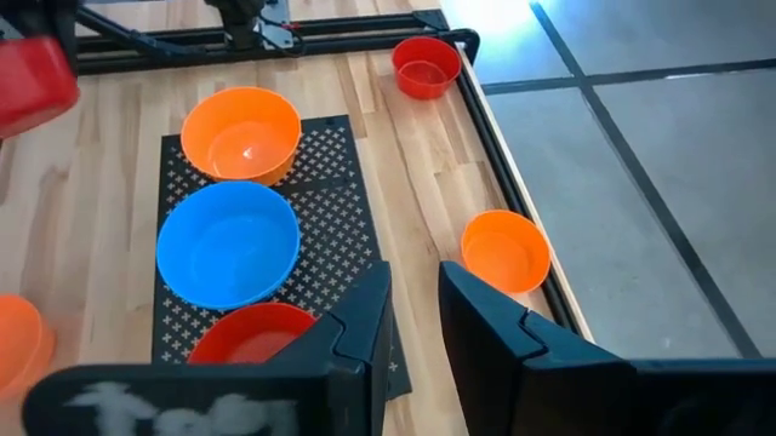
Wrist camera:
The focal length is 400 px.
To reach the orange bowl near column 240, row 132, which way would the red mini bowl near column 427, row 59 need to slide across the image, right or left?
=> Left
Tell me which way the blue bowl near column 230, row 236 should move sideways to be centred in the frame.
=> Right
For grasp planning: is the width of the red mini bowl near column 427, row 59 more than 7 cm?
=> Yes
Does the orange bowl near column 240, row 132 lie farther from the camera than the red mini bowl near column 427, row 59, or closer to it?
=> Closer
Image-space vertical direction of the blue bowl near column 230, row 236 relative to the orange bowl near column 240, row 132: up or down?
=> Down
The blue bowl near column 230, row 236 is fixed in place. Closer to the camera or farther from it: which way does the red mini bowl near column 427, row 59 have to go to reach it?
=> Closer
